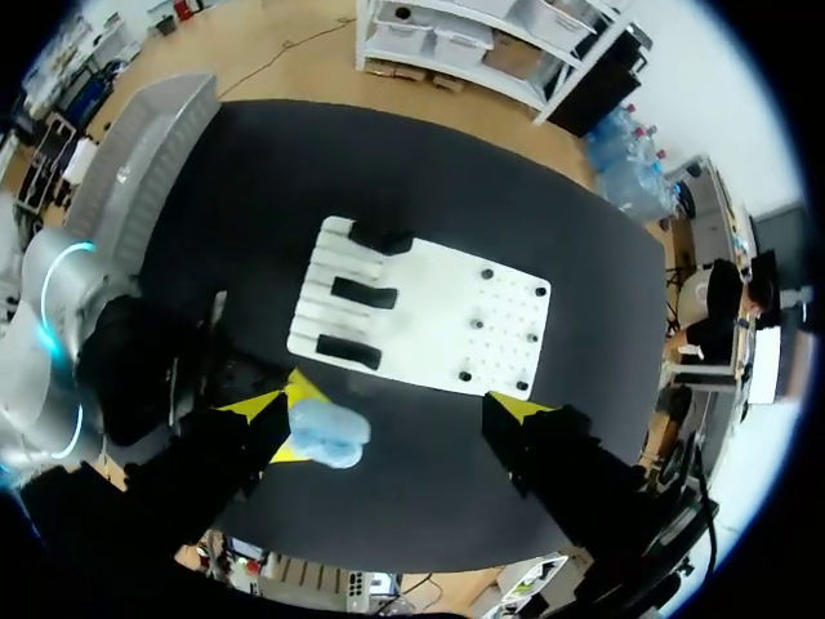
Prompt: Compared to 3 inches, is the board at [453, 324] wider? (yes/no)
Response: Yes.

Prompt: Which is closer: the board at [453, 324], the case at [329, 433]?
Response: The case.

